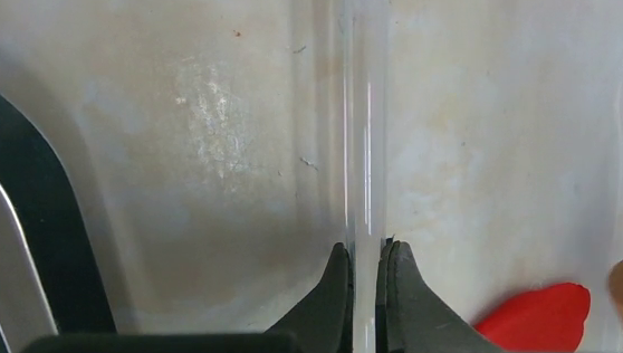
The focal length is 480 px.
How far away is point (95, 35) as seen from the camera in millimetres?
111

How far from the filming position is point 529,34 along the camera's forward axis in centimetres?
18.9

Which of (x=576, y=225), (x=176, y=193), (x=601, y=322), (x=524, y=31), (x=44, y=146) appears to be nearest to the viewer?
(x=44, y=146)

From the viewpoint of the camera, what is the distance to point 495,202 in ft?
0.641

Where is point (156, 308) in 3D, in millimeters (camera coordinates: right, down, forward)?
(-39, 34, 128)

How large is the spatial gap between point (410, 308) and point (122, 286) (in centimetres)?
7.1

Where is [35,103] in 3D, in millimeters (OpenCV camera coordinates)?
(-56, -15, 107)

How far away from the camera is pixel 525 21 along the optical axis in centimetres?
18.6

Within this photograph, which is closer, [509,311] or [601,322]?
[509,311]

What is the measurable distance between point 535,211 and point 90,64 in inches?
7.33

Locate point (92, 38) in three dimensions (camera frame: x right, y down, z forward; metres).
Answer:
(-0.046, -0.029, 0.111)

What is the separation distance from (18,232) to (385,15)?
0.112m

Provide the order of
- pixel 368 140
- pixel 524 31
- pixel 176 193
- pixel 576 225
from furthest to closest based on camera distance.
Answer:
pixel 576 225 → pixel 524 31 → pixel 368 140 → pixel 176 193

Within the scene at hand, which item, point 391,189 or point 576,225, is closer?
point 391,189

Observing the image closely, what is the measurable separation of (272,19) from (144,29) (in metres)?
0.032

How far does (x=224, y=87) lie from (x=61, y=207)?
0.047m

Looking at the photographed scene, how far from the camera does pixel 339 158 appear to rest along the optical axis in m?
0.150

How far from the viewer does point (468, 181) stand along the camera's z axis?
0.183 meters

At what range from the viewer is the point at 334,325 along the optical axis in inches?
3.39

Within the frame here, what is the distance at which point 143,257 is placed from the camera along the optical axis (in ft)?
0.406

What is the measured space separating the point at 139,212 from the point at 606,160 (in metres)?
0.235

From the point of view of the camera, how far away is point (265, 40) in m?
0.131

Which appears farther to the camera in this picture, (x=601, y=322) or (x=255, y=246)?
(x=601, y=322)
